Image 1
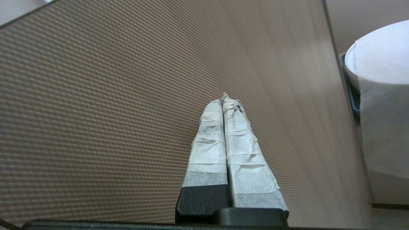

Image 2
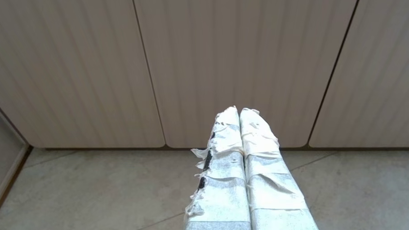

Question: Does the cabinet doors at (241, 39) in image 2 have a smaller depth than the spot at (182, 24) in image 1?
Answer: nope

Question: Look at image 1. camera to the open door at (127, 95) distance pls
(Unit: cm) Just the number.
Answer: 12.5

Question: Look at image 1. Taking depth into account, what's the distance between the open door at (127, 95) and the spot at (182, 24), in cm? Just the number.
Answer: 6.8

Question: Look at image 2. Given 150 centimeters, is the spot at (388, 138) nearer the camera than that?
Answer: yep

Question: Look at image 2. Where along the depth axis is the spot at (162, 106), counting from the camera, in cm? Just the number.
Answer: 77.7

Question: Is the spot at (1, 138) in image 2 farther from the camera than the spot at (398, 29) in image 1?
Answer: yep

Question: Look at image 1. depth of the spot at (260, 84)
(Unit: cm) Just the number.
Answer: 21.7

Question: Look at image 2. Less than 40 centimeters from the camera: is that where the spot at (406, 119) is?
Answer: nope

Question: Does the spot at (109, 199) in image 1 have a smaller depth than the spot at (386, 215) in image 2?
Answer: yep

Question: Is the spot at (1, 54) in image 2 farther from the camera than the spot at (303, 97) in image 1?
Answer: yep

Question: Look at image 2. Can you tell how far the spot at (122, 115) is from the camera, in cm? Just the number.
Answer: 80.6

